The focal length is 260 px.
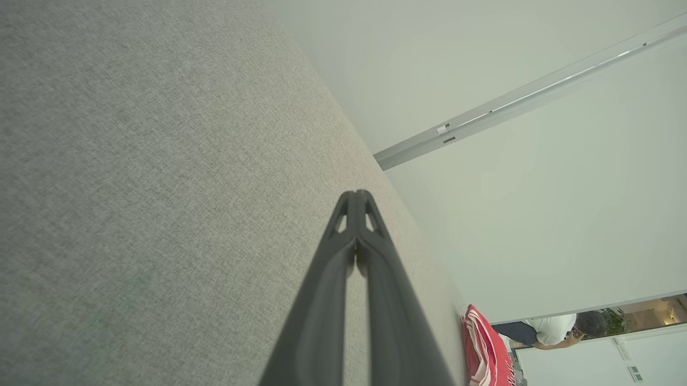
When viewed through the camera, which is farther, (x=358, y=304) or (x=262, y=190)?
(x=358, y=304)

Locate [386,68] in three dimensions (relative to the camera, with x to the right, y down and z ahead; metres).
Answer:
(0.108, -0.299, 0.679)

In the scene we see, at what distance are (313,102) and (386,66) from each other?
39.9 centimetres

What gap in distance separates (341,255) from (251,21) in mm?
340

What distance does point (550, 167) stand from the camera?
29.82 inches

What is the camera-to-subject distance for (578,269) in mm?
952

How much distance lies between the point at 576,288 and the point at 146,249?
4.615 ft

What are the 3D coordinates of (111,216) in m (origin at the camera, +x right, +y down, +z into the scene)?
(-0.126, 0.018, 0.135)

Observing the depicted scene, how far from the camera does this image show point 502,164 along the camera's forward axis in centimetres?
78.6

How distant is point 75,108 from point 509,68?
777 millimetres

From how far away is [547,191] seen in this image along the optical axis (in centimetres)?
80.5

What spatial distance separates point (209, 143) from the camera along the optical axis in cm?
19.6

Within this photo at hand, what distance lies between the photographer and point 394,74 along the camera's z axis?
68.4 cm

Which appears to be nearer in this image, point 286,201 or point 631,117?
point 286,201

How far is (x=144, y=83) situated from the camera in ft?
0.561

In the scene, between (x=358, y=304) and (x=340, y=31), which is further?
(x=340, y=31)

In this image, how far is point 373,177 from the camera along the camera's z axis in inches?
17.66

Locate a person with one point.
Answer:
[552, 329]

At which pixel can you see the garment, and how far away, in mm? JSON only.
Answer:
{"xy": [485, 351], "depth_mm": 492}
